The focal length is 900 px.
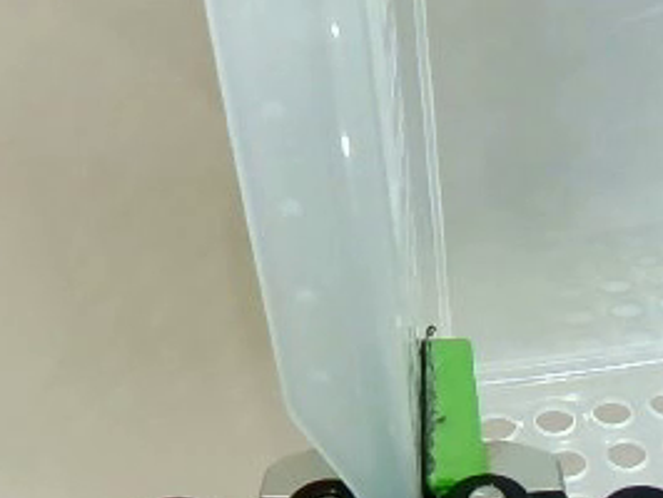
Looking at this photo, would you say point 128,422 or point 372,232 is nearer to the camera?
point 372,232

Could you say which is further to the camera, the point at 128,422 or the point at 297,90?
the point at 128,422

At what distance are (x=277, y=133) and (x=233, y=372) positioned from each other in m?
0.184

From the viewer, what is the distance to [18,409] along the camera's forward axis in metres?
0.271

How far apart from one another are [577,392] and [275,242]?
18.1 cm

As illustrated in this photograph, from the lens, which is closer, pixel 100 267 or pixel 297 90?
pixel 297 90

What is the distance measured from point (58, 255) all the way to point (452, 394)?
0.481ft

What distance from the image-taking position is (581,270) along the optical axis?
0.806ft

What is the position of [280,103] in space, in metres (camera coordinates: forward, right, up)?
(0.085, -0.005, 0.014)

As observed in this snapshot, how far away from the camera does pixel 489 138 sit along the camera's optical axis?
225 millimetres

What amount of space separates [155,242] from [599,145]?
0.120 metres

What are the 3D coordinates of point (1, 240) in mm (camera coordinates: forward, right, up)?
(240, -92, 1)

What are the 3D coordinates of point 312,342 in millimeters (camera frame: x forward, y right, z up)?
(96, -2, -10)

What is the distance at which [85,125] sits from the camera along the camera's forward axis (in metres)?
0.223

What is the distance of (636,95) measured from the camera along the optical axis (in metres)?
0.219

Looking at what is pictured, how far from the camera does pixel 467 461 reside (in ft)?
0.389

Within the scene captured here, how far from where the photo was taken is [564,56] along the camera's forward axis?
213mm

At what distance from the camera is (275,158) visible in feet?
0.284

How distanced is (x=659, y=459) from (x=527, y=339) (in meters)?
0.054

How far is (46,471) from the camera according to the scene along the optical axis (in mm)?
285

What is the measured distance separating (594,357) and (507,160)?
7.1 cm
